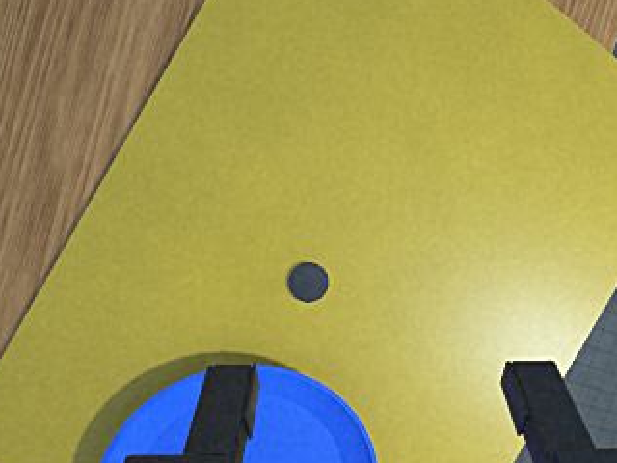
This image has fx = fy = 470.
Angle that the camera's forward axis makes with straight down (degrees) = 8°
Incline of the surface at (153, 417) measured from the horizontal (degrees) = 28°
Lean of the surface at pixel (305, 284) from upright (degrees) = 90°
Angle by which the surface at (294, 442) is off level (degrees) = 0°
